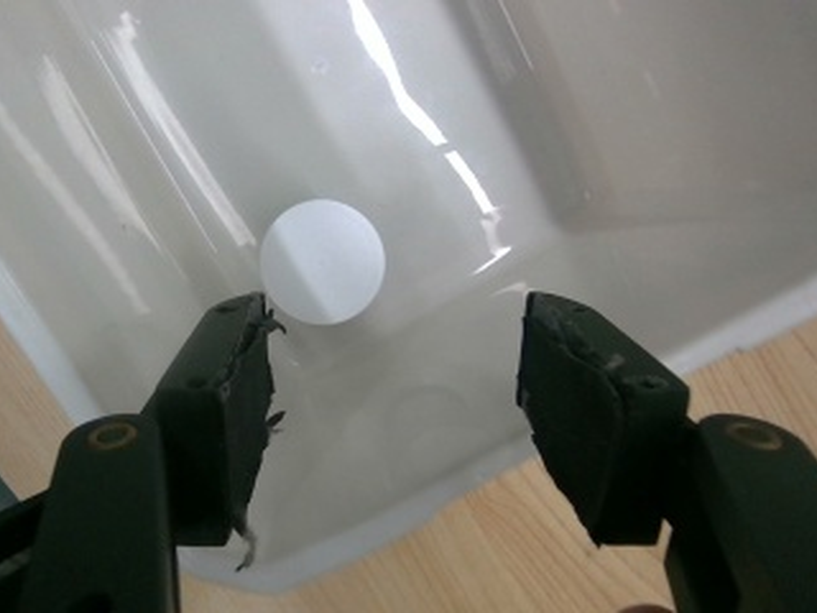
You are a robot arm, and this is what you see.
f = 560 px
**i need the depth for the white ball near (322,261)
Report lengths in cm.**
About 17.8 centimeters.

**I'd like to know the width of the white ball near (322,261). Report lengths in cm.**
About 4.0 centimeters.

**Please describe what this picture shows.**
The picture shows two dark gripper fingers positioned above a pale, shiny container that holds a round white object and rests on a light wood-grained surface.

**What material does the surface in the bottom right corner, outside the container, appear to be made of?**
It appears to be made of wood or a wood-effect material.

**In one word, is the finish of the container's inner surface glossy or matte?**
Glossy

